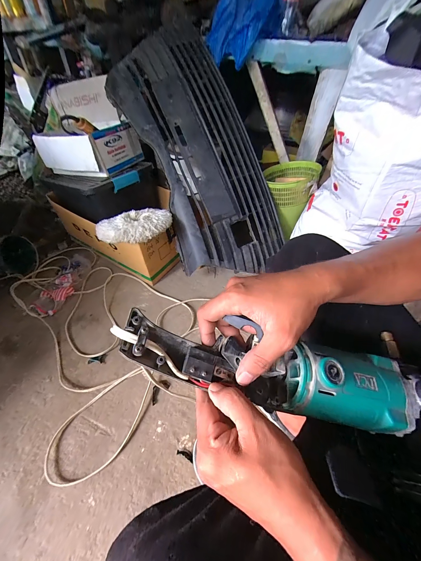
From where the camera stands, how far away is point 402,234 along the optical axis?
55.3cm

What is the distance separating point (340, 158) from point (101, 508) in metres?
0.99

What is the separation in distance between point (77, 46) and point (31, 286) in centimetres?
104.6

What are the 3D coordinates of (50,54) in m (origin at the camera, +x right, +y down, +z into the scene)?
(-0.909, -1.288, 1.271)

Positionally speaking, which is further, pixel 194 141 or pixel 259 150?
pixel 259 150

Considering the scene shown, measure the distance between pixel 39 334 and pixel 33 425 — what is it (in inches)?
10.98

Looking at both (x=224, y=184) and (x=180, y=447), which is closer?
(x=180, y=447)

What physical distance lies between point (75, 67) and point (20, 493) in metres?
1.90

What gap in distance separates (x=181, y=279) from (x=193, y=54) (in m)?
0.77

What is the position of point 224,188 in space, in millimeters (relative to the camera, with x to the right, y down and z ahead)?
(47, -319, 776)

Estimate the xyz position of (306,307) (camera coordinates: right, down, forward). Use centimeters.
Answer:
(9.5, 2.6, 22.0)

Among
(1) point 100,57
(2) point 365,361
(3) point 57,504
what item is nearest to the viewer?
(2) point 365,361

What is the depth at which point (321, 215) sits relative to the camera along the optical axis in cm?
71.2

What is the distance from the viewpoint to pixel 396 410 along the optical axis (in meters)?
0.25

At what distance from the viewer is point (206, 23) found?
72.9cm

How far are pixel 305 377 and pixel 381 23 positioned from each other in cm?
96.1

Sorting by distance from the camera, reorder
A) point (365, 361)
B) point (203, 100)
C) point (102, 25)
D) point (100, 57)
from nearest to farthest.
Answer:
point (365, 361) < point (203, 100) < point (102, 25) < point (100, 57)

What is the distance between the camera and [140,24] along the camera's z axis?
0.80 m

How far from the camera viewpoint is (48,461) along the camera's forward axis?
0.54 metres

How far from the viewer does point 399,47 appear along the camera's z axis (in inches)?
17.85

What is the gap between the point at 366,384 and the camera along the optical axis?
0.809ft

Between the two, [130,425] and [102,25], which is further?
[102,25]

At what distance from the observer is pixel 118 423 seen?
0.59m
